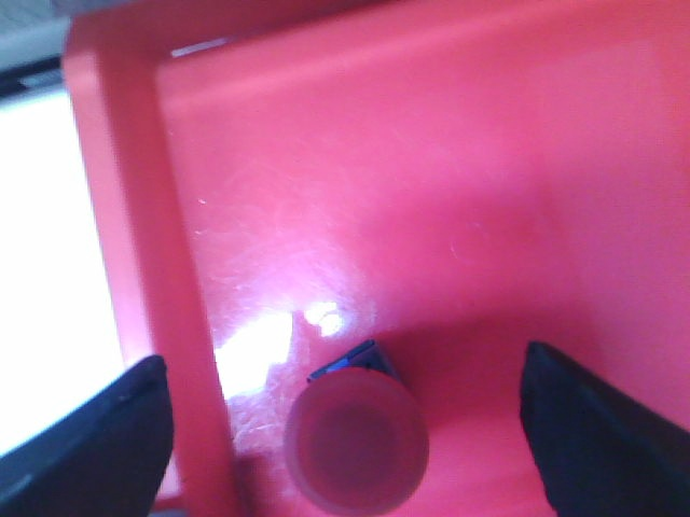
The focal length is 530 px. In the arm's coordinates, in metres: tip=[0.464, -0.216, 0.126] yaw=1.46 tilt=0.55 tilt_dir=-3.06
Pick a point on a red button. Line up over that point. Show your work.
Red button: at (357, 443)
Where the gripper would land: (360, 383)
Gap right in the picture ≈ -0.001 m
Gap up in the picture ≈ -0.014 m
Picture right, in the arm's axes = (cos(yaw), sin(yaw)) = (cos(1.46), sin(1.46)) = (0.111, 0.994)
Picture up, in the arm's axes = (-sin(yaw), cos(yaw)) = (-0.994, 0.111)
Move = gap right × picture right + gap up × picture up = -0.001 × (0.111, 0.994) + (-0.014) × (-0.994, 0.111) = (0.014, -0.003) m
Goal = tip + move = (0.464, -0.216) + (0.014, -0.003) = (0.478, -0.219) m
Length of the move = √(0.014² + (-0.003)²) = 0.014 m
Lined up before moving (within 0.02 m)? 0.014 < 0.02, so yes
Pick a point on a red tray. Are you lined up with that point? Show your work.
Red tray: at (431, 195)
Where the gripper would land: (360, 383)
Gap right in the picture ≈ 0.026 m
Gap up in the picture ≈ 0.069 m
Picture right, in the arm's axes = (cos(yaw), sin(yaw)) = (cos(1.46), sin(1.46)) = (0.111, 0.994)
Picture up, in the arm's axes = (-sin(yaw), cos(yaw)) = (-0.994, 0.111)
Move = gap right × picture right + gap up × picture up = 0.026 × (0.111, 0.994) + 0.069 × (-0.994, 0.111) = (-0.066, 0.034) m
Goal = tip + move = (0.464, -0.216) + (-0.066, 0.034) = (0.398, -0.182) m
Length of the move = √((-0.066)² + 0.034²) = 0.074 m
Lined up (within 0.02 m)? 0.074 ≥ 0.02, so no
